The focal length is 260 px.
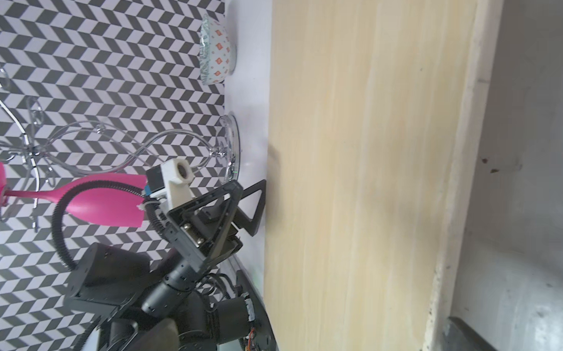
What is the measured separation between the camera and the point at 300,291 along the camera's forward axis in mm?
267

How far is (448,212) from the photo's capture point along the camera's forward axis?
119mm

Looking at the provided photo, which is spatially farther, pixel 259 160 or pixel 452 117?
pixel 259 160

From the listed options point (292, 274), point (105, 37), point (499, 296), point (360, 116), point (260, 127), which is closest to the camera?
point (499, 296)

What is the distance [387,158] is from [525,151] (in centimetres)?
6.1

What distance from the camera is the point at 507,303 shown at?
111 millimetres

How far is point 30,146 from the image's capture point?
1.705 feet

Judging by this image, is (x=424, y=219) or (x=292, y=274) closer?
(x=424, y=219)

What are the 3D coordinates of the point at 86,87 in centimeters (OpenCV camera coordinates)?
(-39.5, -16.7, 54.4)

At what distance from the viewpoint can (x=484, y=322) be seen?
120 millimetres

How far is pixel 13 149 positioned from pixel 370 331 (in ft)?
2.212

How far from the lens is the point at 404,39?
0.139 meters

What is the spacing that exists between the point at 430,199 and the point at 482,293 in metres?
0.048

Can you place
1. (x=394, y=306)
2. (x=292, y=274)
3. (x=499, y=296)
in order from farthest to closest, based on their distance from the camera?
(x=292, y=274)
(x=394, y=306)
(x=499, y=296)

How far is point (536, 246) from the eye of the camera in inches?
3.98

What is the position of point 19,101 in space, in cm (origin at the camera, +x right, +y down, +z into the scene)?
(-48.5, -12.8, 50.1)

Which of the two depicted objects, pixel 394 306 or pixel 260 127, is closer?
pixel 394 306

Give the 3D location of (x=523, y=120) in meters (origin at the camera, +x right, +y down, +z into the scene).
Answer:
(0.100, -0.022, 0.104)

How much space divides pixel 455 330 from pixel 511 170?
0.070m

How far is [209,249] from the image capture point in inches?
10.52

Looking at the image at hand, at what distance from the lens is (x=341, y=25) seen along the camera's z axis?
19.5 cm

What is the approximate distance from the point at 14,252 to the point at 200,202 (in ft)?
1.682

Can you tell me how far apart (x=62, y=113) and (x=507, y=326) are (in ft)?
2.319
